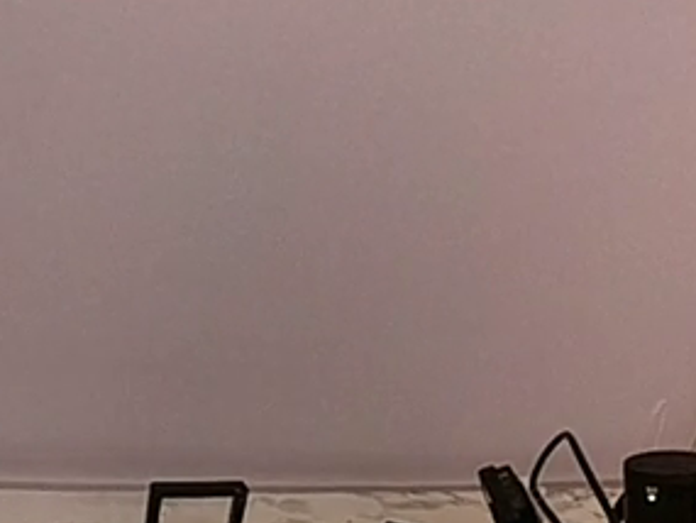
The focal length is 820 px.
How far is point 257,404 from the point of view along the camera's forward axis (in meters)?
0.694

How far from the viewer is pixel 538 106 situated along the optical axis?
68.0 cm

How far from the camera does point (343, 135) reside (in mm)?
633

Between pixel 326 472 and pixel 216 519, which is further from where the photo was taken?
pixel 326 472

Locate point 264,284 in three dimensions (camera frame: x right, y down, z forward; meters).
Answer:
(-0.066, 0.018, 0.656)

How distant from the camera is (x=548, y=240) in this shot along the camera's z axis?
2.411 feet

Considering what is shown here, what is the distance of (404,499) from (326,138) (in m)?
0.335

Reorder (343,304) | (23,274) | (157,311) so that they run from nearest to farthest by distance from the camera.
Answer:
(23,274)
(157,311)
(343,304)

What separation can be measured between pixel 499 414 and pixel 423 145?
29.4 centimetres

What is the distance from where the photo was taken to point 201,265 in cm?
63.1

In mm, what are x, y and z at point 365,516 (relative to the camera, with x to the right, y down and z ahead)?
(13, 221, 694)

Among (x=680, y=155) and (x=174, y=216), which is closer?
(x=174, y=216)

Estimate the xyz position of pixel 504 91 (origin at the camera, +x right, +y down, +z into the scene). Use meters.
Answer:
(0.126, -0.142, 0.665)

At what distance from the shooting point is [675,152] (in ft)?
2.455

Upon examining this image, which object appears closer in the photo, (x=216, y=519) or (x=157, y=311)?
(x=216, y=519)

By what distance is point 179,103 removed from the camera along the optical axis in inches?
22.87

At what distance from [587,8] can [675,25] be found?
0.329 ft

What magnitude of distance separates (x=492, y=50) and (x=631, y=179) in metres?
0.200

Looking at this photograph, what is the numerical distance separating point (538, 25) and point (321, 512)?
448mm

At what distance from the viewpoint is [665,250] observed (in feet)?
2.587

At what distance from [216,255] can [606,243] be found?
0.370m

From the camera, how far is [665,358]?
849mm

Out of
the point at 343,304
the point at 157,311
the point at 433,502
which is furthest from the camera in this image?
the point at 433,502
